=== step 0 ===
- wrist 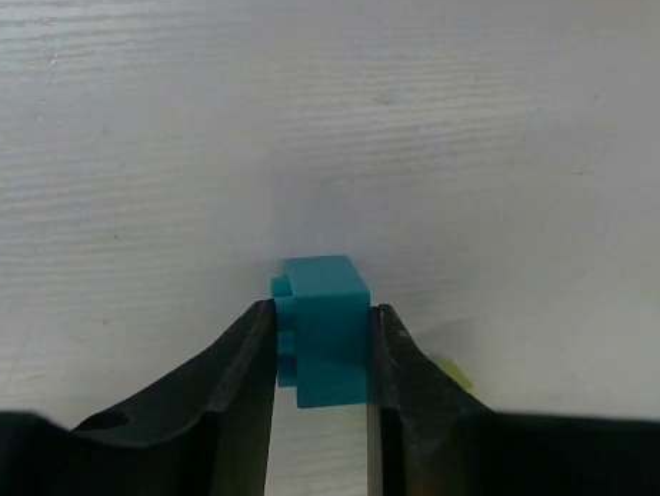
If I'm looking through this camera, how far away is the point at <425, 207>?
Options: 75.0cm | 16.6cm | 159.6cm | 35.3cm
16.6cm
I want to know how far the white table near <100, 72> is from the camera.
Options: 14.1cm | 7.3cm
14.1cm
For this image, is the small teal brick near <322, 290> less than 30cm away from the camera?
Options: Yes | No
Yes
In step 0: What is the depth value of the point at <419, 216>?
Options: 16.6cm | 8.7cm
16.6cm
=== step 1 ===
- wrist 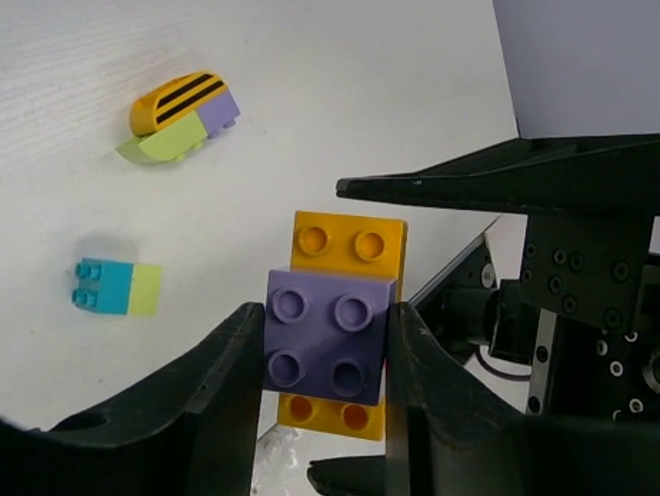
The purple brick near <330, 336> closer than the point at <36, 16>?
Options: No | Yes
Yes
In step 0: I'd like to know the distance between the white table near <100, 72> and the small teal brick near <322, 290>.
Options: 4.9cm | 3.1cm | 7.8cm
7.8cm
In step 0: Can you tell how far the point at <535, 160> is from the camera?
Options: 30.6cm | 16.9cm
16.9cm
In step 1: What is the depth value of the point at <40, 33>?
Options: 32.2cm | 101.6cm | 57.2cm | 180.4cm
32.2cm
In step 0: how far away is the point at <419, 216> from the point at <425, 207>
0.3cm
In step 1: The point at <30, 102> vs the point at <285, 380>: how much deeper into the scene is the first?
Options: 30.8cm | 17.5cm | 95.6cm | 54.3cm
17.5cm
